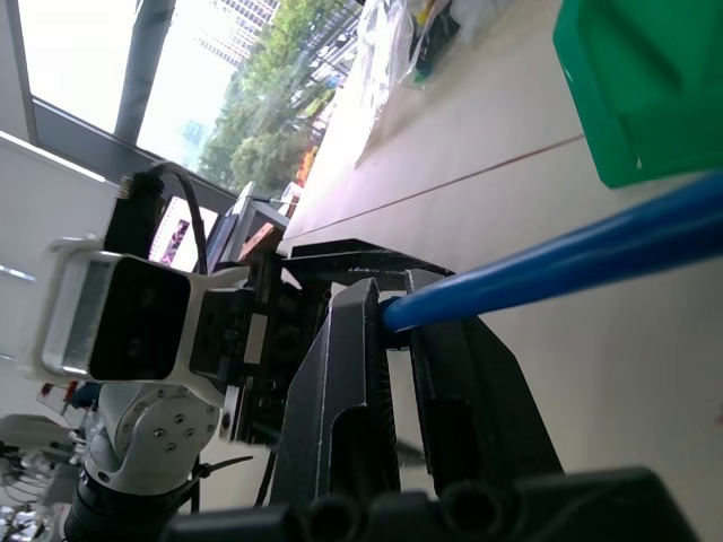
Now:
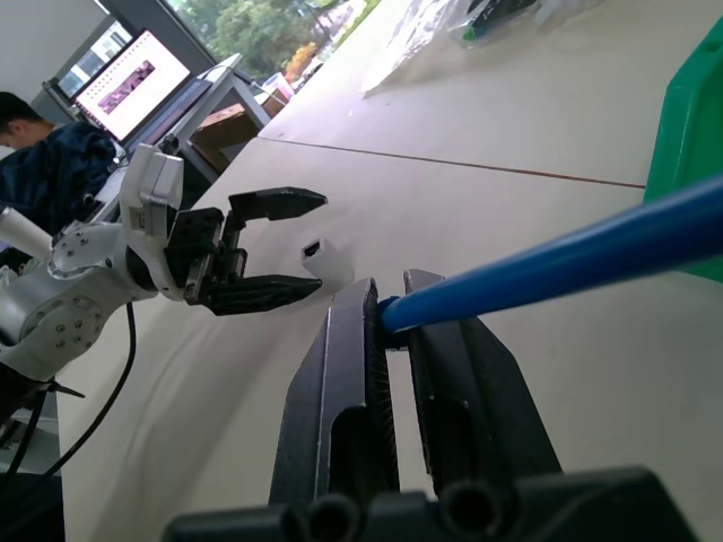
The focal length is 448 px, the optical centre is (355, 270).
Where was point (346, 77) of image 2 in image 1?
[338, 159]
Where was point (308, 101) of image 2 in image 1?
[313, 190]
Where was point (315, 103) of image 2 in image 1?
[321, 191]
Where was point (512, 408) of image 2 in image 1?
on the gripper
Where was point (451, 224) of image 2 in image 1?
[455, 236]
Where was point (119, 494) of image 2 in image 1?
out of view
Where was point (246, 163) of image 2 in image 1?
hidden
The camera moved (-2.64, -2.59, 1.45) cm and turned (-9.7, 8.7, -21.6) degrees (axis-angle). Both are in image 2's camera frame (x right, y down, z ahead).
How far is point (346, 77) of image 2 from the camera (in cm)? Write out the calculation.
Same point in image 1: (338, 159)
Lens distortion: small
Without the rotation = (338, 159) rotated by (9.7, -8.7, 21.6) degrees = (328, 63)
Disparity in x = 328 - 346 = -18 px
Pixels from centre = 328 - 355 = -27 px
Depth = (focal length × move right - pixels from centre × move ahead) / disparity = (448 × (-2.64) - (-27) × 1.45) / (-18) = (-1182.72 - (-39.15)) / (-18) = -1143.57 / (-18) = 63.5 cm
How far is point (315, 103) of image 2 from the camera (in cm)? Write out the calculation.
Same point in image 1: (321, 191)
Lens distortion: small
Without the rotation = (321, 191) rotated by (9.7, -8.7, 21.6) degrees = (298, 88)
Disparity in x = 298 - 315 = -17 px
Pixels from centre = 298 - 355 = -57 px
Depth = (focal length × move right - pixels from centre × move ahead) / disparity = (448 × (-2.64) - (-57) × 1.45) / (-17) = (-1182.72 - (-82.65)) / (-17) = -1100.07 / (-17) = 64.7 cm
